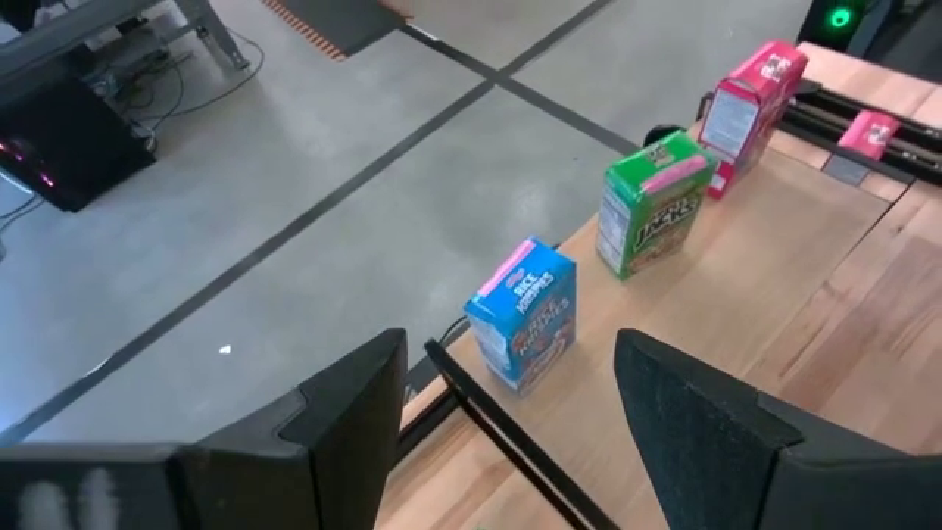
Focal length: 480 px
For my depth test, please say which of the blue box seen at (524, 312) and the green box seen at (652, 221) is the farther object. green box
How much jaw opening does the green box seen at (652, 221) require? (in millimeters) 111
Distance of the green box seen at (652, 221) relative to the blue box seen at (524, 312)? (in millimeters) 150
